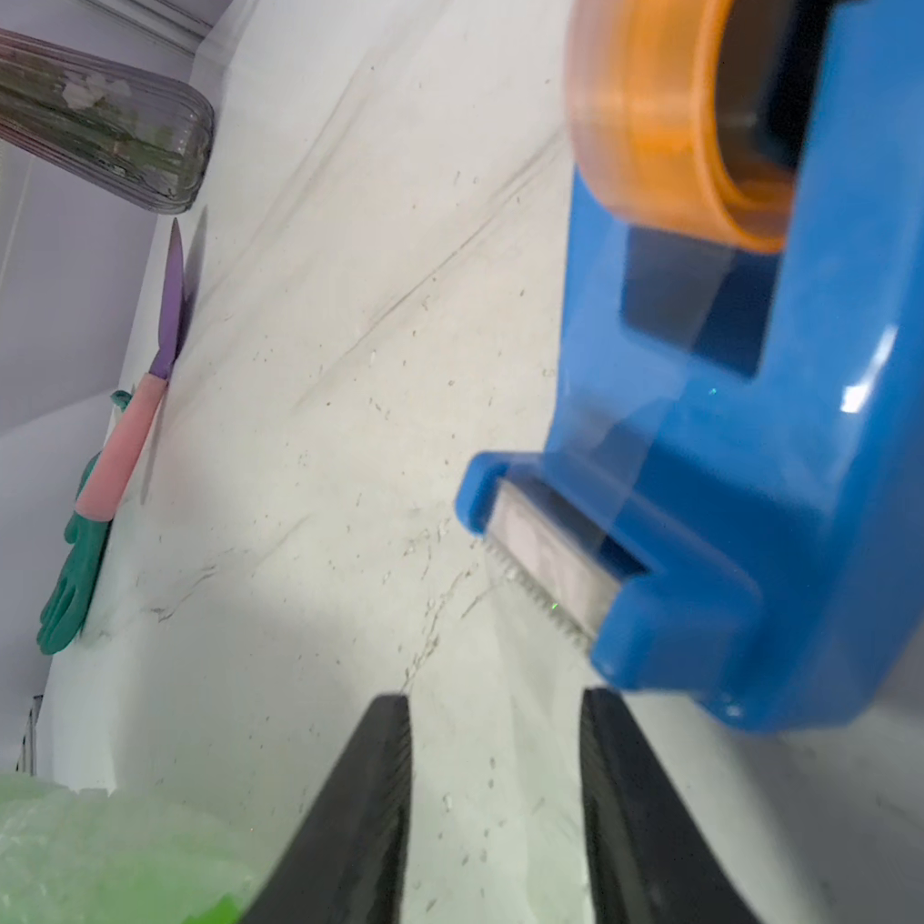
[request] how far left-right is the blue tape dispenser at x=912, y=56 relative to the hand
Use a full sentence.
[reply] With respect to the gripper tips, the lateral displacement of the blue tape dispenser at x=912, y=56 is 35 mm to the right.
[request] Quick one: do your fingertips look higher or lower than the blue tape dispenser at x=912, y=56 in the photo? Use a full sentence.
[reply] The fingertips are lower in the photo.
